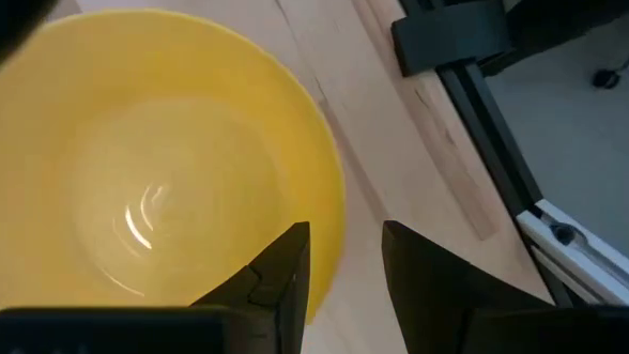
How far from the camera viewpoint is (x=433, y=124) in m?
0.168

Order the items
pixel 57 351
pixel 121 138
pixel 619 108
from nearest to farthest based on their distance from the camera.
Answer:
pixel 57 351 < pixel 121 138 < pixel 619 108

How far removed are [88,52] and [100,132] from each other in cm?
3.3

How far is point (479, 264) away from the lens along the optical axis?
169mm

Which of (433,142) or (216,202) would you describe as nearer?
(216,202)

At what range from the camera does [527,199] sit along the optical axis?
17.0cm

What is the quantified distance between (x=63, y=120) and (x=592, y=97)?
133.7cm

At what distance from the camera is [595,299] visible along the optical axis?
14.1 cm

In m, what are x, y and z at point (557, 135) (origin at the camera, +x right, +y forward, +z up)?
(0.729, 1.020, 0.125)

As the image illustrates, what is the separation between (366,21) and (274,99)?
2.61 inches

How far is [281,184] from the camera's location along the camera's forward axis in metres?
0.147

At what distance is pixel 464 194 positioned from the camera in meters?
0.169

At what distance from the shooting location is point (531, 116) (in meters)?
1.013

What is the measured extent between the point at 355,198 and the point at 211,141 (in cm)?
6.9

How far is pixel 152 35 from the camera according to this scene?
11.8 centimetres

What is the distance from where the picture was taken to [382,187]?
0.163 meters

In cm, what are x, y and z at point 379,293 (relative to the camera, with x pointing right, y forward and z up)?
(3.0, 16.0, -5.4)

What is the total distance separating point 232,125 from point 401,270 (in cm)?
9.3

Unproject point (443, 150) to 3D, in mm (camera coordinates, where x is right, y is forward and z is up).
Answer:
(63, 168, 13)

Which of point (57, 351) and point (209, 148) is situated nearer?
point (57, 351)

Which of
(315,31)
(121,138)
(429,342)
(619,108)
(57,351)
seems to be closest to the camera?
(57,351)

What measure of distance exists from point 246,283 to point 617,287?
15.0 centimetres

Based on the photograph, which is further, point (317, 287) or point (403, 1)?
point (403, 1)
